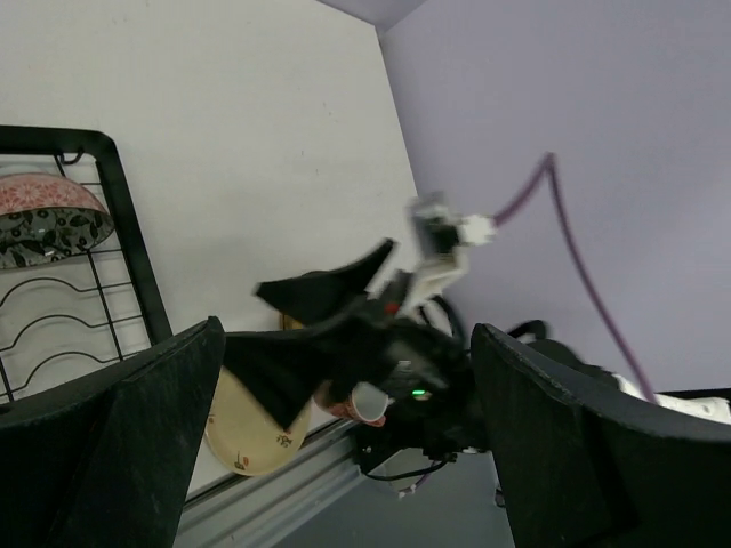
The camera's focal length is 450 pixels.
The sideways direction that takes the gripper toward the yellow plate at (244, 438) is left.
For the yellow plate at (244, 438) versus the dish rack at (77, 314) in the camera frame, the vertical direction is down.
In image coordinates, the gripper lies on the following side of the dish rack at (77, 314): right.
